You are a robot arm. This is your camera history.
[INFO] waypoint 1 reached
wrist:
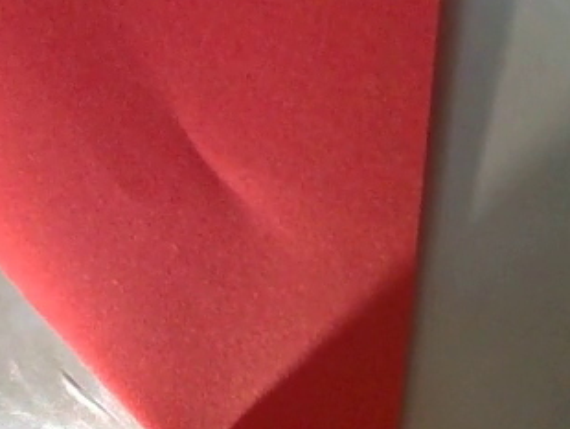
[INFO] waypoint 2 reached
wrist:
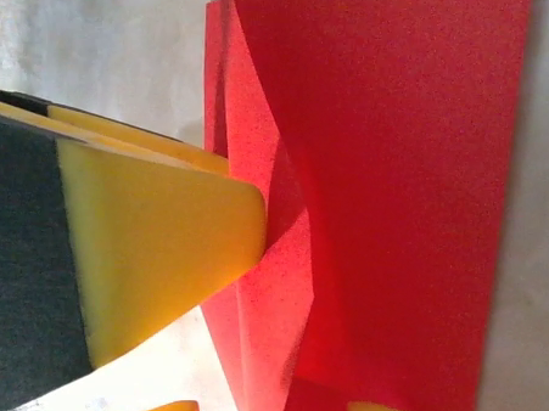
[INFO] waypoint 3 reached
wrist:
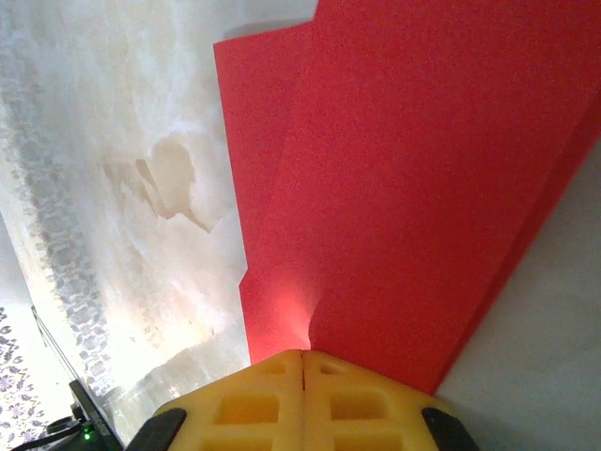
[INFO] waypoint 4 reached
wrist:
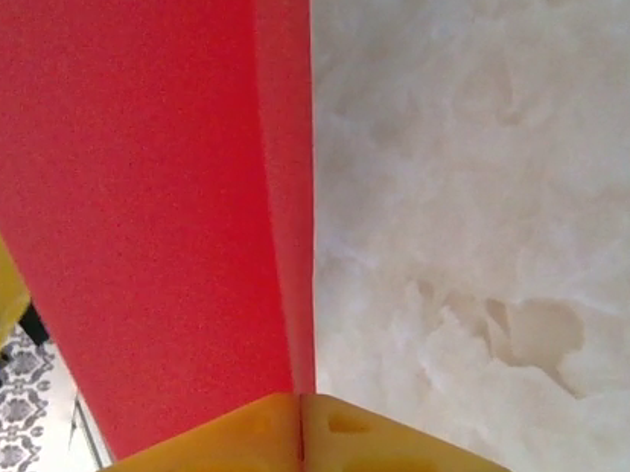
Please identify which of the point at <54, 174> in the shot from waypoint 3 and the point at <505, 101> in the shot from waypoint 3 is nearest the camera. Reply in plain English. Of the two, the point at <54, 174> in the shot from waypoint 3 and the point at <505, 101> in the shot from waypoint 3, the one nearest the camera is the point at <505, 101> in the shot from waypoint 3.
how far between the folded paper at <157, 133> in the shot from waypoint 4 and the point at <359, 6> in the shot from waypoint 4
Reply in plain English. The folded paper at <157, 133> in the shot from waypoint 4 and the point at <359, 6> in the shot from waypoint 4 sit about 9.4 in from each other.
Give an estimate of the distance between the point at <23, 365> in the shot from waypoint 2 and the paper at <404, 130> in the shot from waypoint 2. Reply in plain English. The real-world distance between the point at <23, 365> in the shot from waypoint 2 and the paper at <404, 130> in the shot from waypoint 2 is approximately 3.1 in.
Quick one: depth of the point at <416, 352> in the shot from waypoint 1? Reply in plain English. The z-distance from the camera to the point at <416, 352> in the shot from waypoint 1 is 2.7 in.
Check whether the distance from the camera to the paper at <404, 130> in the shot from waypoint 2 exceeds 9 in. no
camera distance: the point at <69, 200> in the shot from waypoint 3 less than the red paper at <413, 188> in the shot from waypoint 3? no
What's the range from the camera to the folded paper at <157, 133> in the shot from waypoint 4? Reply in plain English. The z-distance from the camera to the folded paper at <157, 133> in the shot from waypoint 4 is 3.6 in.
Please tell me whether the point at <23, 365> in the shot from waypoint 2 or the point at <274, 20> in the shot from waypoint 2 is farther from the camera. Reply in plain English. Between the point at <274, 20> in the shot from waypoint 2 and the point at <23, 365> in the shot from waypoint 2, the one that lies farther from the camera is the point at <274, 20> in the shot from waypoint 2.
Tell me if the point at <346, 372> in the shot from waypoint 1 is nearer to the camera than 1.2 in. no
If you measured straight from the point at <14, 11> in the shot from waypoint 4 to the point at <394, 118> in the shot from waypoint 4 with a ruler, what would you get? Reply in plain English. Between the point at <14, 11> in the shot from waypoint 4 and the point at <394, 118> in the shot from waypoint 4, the distance is 8.2 in.
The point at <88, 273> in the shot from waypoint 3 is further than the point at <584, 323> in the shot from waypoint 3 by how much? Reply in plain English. The depth of the point at <88, 273> in the shot from waypoint 3 exceeds that of the point at <584, 323> in the shot from waypoint 3 by 7.6 in.
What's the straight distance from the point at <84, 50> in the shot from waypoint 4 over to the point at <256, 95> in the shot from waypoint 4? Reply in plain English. In the real scene, the point at <84, 50> in the shot from waypoint 4 and the point at <256, 95> in the shot from waypoint 4 are separated by 1.0 in, point to point.
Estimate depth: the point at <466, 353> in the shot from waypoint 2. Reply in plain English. The scene depth at the point at <466, 353> in the shot from waypoint 2 is 3.4 in.
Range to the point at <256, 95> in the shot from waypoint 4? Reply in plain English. In camera coordinates, the point at <256, 95> in the shot from waypoint 4 has a depth of 3.5 in.
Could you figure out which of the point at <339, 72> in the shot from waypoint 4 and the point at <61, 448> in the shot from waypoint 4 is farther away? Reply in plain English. Between the point at <339, 72> in the shot from waypoint 4 and the point at <61, 448> in the shot from waypoint 4, the more distant from the lens is the point at <61, 448> in the shot from waypoint 4.
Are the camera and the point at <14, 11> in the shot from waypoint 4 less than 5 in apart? yes
